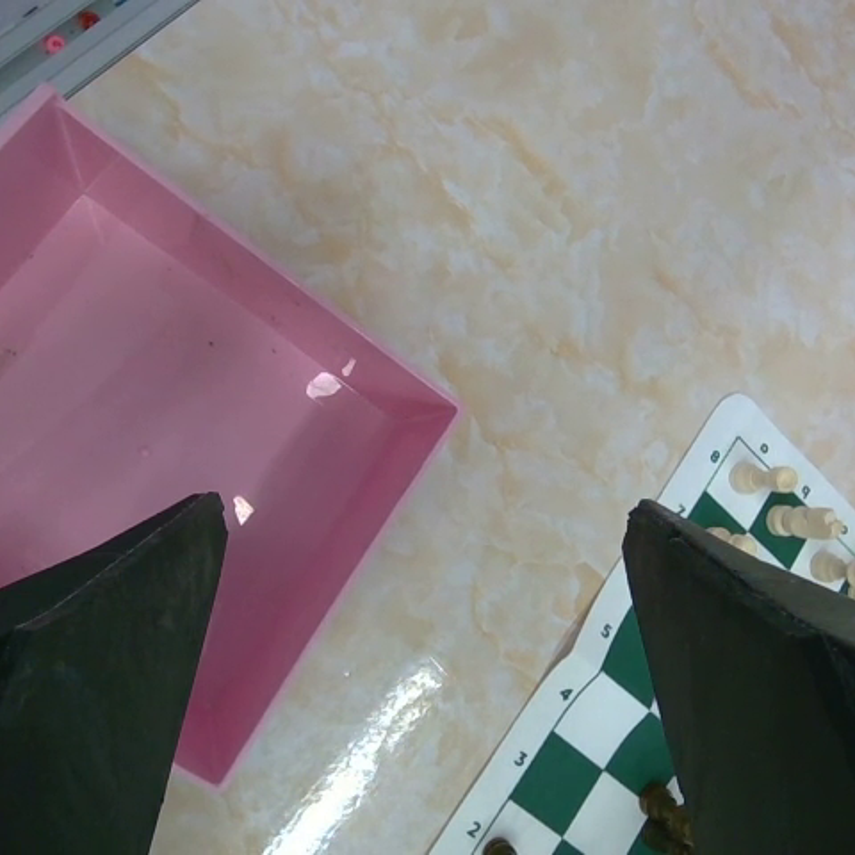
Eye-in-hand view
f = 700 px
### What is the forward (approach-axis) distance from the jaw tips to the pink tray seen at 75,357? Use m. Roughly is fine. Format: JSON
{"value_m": 0.11}

